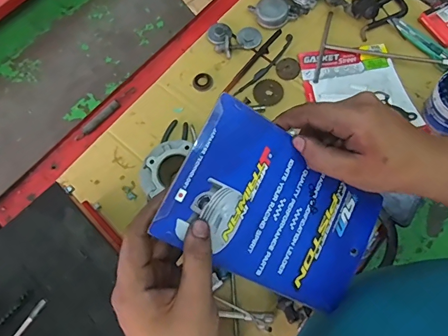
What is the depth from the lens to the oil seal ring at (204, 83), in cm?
84.1
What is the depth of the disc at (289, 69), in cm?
85.3
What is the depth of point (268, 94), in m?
0.83
